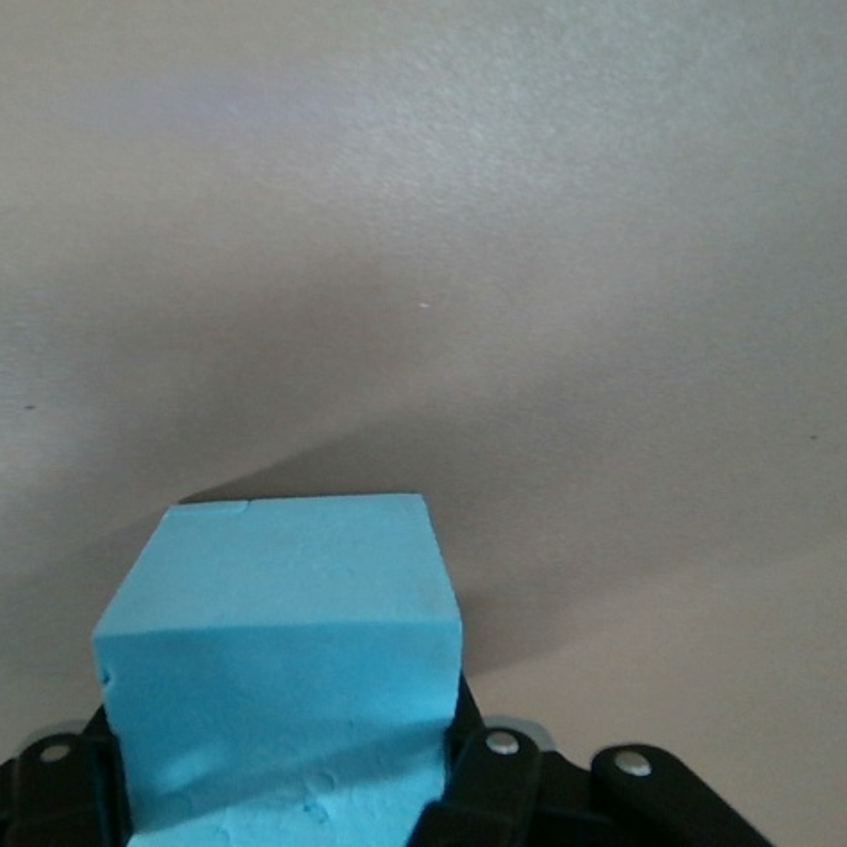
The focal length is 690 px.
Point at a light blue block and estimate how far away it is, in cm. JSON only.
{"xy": [277, 642], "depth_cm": 11.6}
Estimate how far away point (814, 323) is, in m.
0.163
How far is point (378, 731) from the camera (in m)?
0.120
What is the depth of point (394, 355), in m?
0.164
